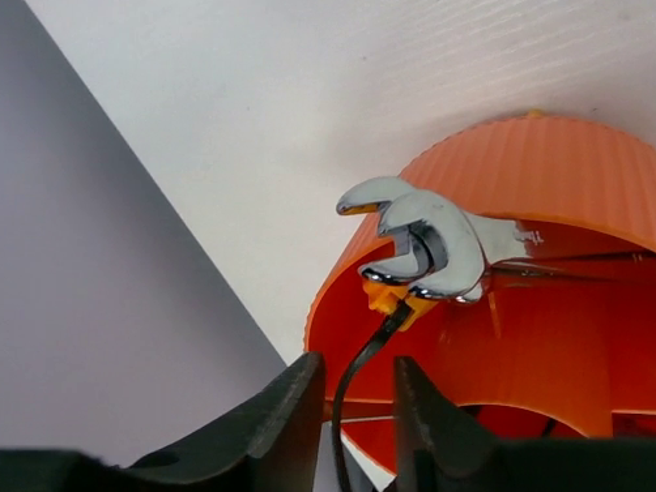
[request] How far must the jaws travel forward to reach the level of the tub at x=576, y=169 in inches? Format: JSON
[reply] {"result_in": 1.5}
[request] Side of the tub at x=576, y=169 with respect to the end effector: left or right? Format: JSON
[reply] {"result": "right"}
